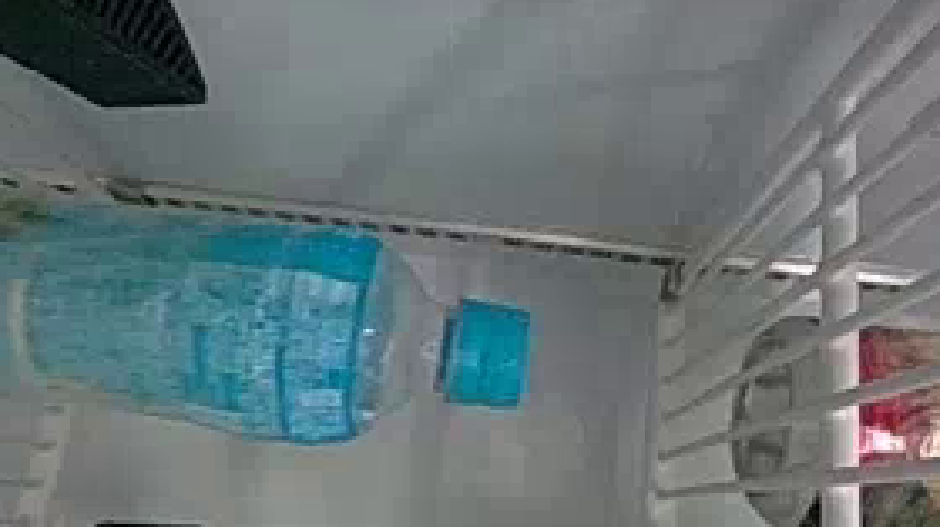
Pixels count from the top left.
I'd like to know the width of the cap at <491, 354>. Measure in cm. 2.5 centimetres
